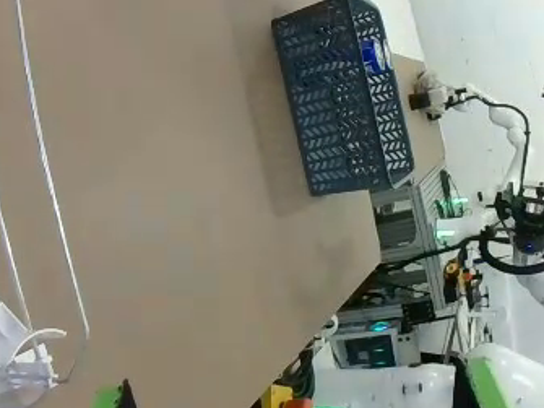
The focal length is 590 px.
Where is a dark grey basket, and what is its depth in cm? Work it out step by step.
Pixel: (348, 117)
Edges: (322, 2), (365, 189)
Size in pixels = √((365 - 322)² + (189 - 2)²) = 192 px
Real size ≈ 27.0 cm
Depth = focal length × real size / size in pixels = 590 × 27.0 / 192 = 83.0 cm
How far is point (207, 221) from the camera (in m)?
0.595
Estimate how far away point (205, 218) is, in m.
0.596
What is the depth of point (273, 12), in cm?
86.2
